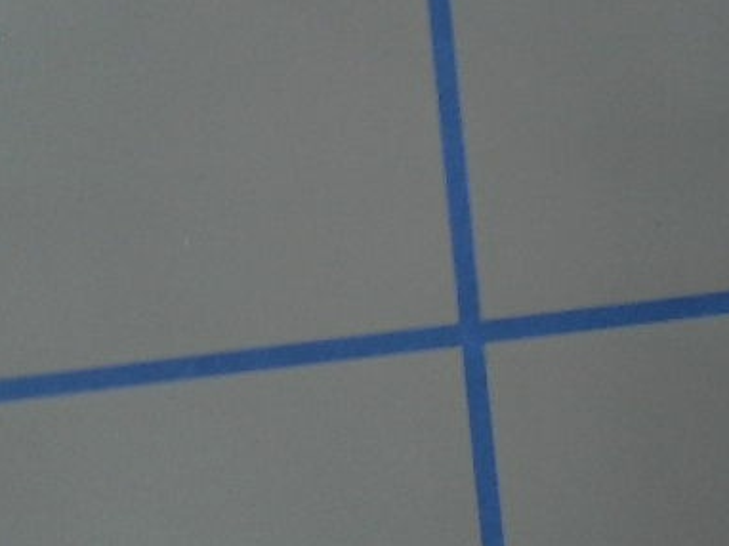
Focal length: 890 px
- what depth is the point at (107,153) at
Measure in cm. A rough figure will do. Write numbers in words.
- forty centimetres
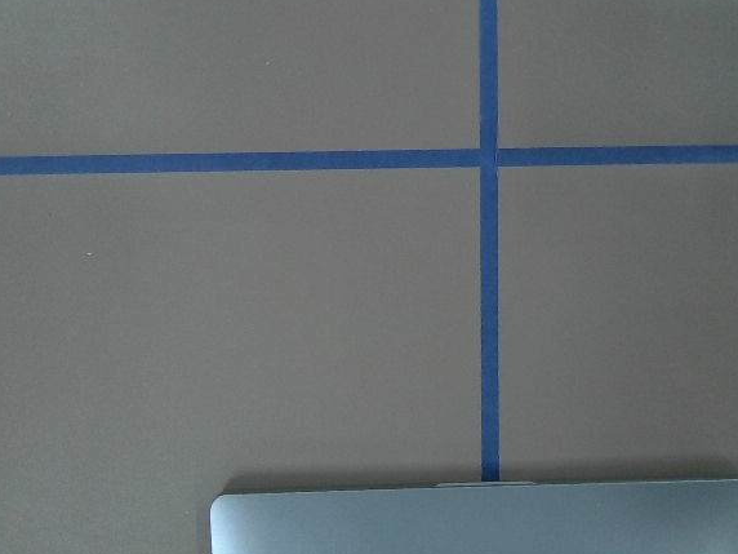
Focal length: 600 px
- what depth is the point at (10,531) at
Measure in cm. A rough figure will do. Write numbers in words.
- thirty-five centimetres
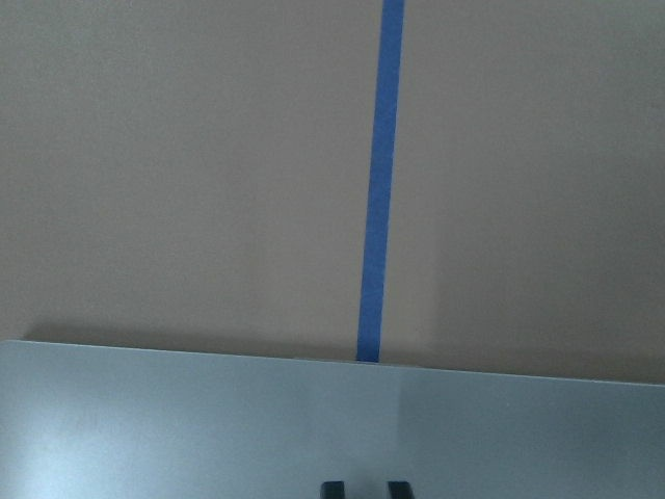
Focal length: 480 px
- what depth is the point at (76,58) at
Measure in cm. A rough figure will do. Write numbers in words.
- twenty-three centimetres
